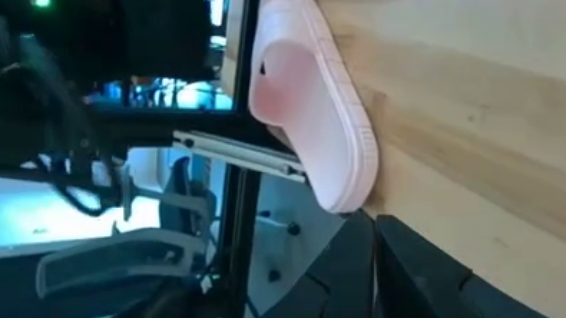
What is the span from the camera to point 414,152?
1.046 feet

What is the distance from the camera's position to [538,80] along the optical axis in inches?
9.01

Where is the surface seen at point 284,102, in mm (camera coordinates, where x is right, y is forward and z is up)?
(3, 430, 52)

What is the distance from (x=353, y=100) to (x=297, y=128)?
0.069m

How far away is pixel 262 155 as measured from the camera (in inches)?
19.15

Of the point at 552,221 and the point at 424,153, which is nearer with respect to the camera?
the point at 552,221

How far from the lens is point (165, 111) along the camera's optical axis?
508mm

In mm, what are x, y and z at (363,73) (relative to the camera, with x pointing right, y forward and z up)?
(66, 375, 69)

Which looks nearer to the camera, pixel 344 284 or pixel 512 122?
pixel 344 284

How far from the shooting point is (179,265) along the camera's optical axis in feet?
7.283

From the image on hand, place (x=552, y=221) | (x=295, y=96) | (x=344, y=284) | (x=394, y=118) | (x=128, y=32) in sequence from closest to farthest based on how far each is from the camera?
(x=344, y=284) < (x=552, y=221) < (x=128, y=32) < (x=394, y=118) < (x=295, y=96)

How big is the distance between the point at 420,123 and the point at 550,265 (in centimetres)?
12.6

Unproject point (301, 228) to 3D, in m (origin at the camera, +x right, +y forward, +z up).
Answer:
(0.097, 2.248, -0.333)

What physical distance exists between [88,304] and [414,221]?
2.463 m

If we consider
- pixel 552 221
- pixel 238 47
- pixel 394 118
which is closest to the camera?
pixel 552 221

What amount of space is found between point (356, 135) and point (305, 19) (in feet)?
0.411

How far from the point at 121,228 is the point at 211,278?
1.875 metres

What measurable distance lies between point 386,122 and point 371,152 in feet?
0.085

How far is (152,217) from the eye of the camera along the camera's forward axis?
93.05 inches

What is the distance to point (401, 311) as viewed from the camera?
0.080 m

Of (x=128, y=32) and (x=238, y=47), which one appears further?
(x=238, y=47)

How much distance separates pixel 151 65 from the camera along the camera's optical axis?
0.911 ft

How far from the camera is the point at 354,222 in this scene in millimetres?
97
